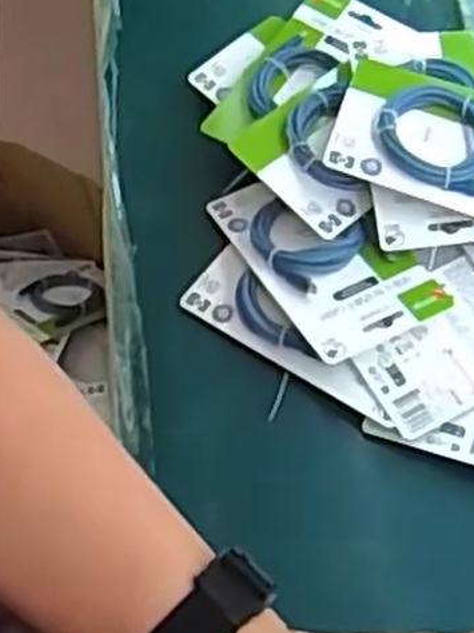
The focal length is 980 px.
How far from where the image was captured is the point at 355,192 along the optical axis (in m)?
0.676

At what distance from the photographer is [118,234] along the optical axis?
0.714 m

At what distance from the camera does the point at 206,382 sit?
2.165 ft

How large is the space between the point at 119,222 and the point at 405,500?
0.952 feet

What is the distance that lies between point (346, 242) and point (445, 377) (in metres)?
0.114

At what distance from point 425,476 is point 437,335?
9.4 cm

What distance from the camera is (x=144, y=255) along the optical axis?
0.717m

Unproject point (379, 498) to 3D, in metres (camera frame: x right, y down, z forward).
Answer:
(0.090, 0.114, 0.602)

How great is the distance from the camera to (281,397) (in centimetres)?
64.5

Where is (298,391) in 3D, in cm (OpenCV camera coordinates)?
(4.1, 5.0, 64.3)

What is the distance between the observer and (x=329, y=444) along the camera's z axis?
0.625 meters

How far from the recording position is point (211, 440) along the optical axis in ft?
2.098

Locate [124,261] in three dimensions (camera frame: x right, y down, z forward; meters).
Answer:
(-0.079, -0.039, 0.709)

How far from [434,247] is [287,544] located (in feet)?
0.722

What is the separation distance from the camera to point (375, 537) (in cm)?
58.8

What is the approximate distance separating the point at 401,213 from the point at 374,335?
0.091 meters

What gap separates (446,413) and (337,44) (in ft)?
1.044

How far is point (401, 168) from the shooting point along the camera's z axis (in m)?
0.648
